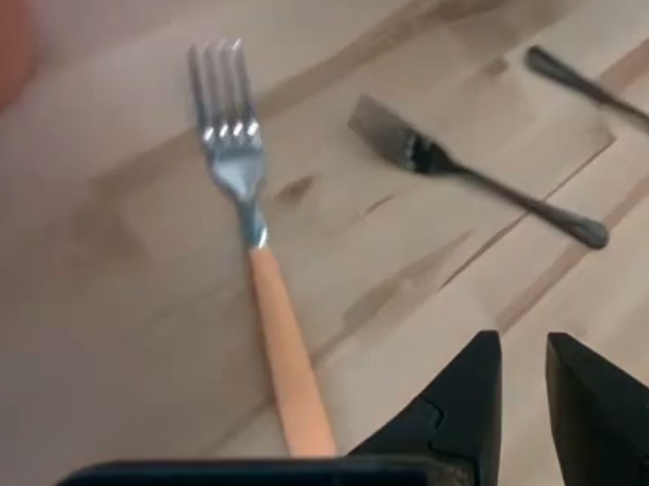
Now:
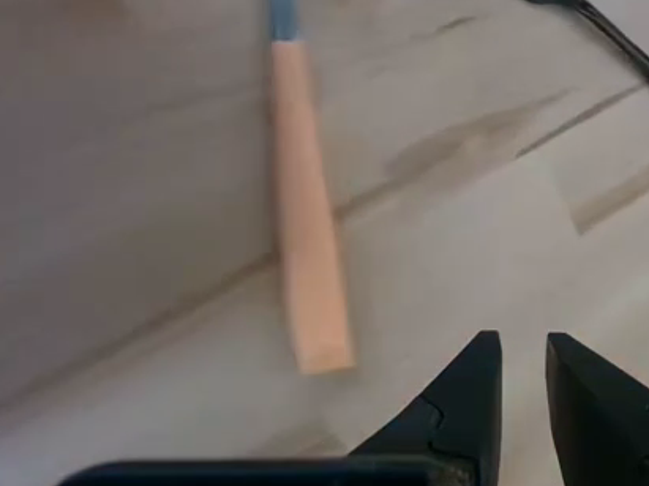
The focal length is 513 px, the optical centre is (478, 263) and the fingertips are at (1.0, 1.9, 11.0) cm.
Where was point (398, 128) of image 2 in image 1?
[349, 286]
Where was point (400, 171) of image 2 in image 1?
[355, 317]
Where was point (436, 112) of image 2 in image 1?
[375, 269]
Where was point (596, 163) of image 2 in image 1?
[503, 278]
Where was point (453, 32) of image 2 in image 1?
[377, 211]
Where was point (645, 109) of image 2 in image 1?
[531, 231]
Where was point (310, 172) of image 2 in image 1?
[289, 331]
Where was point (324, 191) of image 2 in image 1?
[301, 341]
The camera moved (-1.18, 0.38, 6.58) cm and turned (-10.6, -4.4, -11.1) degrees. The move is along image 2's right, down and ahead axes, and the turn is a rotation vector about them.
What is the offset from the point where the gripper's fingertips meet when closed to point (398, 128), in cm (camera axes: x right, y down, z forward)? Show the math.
Same point in image 1: (349, 286)
Lens distortion: small
With the camera's turn undone = (349, 286) rotated by (10.6, 4.4, 11.1) degrees = (396, 170)
Shift in y = 170 - 128 = 42 px
Pixels from centre = 170 - 263 = -93 px
Depth = (focal length * move down - pixels from centre * move ahead) / shift = (513 * 0.38 - (-93) * 6.58) / 42 = (194.94 - (-611.94)) / 42 = 806.88 / 42 = 19.2 cm
Right of the camera = (x - centre x) * depth / focal length = (398 - 478) * 19.2 / 513 = -3.0 cm
Down from the camera = (y - centre y) * depth / focal length = (128 - 263) * 19.2 / 513 = -5.1 cm
From the fingertips = (right, down, depth) - fingertips = (-3.0, -5.1, 19.2) - (1.0, 1.9, 11.0) = (-4.0, -7.0, 8.2) cm
Between the fingers? no
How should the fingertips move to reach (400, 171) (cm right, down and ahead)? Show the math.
Same point in image 1: (355, 317)
Lens distortion: small
With the camera's turn undone = (355, 317) rotated by (10.6, 4.4, 11.1) degrees = (397, 202)
Shift in y = 202 - 171 = 31 px
Pixels from centre = 202 - 263 = -61 px
Depth = (focal length * move down - pixels from centre * move ahead) / shift = (513 * 0.38 - (-61) * 6.58) / 31 = (194.94 - (-401.38)) / 31 = 596.32 / 31 = 19.2 cm
Right of the camera = (x - centre x) * depth / focal length = (400 - 478) * 19.2 / 513 = -2.9 cm
Down from the camera = (y - centre y) * depth / focal length = (171 - 263) * 19.2 / 513 = -3.4 cm
From the fingertips = (right, down, depth) - fingertips = (-2.9, -3.4, 19.2) - (1.0, 1.9, 11.0) = (-3.9, -5.3, 8.2) cm
Between the fingers? no
